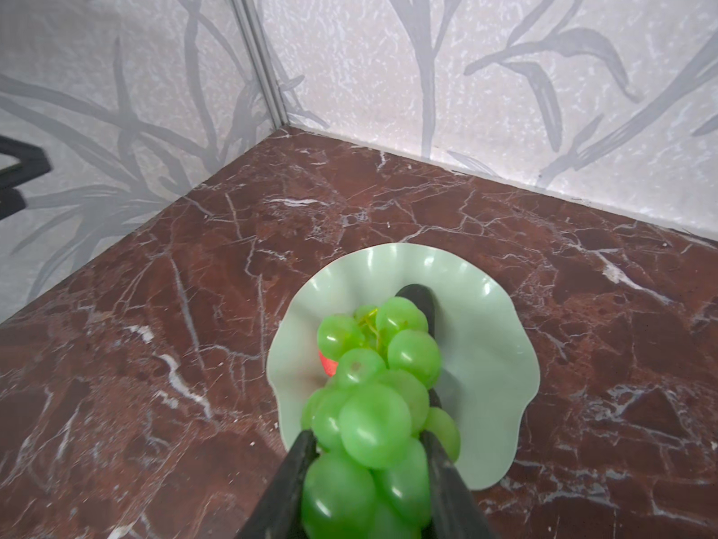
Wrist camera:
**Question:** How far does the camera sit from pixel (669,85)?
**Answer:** 32.8 cm

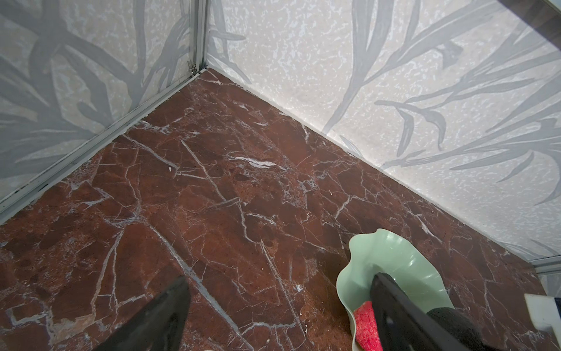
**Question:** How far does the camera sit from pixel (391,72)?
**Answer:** 43.0 cm

